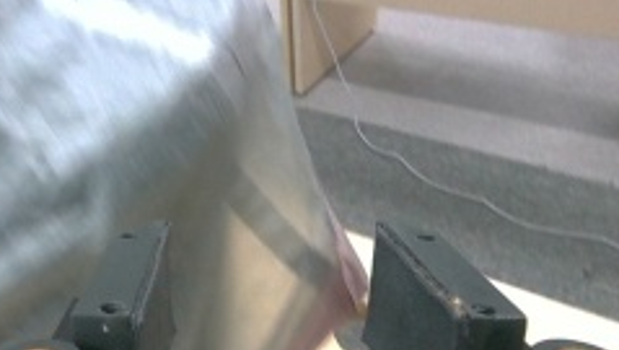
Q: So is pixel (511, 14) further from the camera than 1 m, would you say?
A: yes
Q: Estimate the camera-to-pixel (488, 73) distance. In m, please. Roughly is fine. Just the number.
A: 2.0
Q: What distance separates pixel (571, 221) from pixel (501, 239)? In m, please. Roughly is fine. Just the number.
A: 0.2
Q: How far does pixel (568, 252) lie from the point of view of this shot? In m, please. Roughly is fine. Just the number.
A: 1.3
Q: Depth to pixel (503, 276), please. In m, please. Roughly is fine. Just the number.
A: 1.3
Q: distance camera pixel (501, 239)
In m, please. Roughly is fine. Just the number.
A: 1.4
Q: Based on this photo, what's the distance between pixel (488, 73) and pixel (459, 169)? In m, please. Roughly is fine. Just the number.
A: 0.5
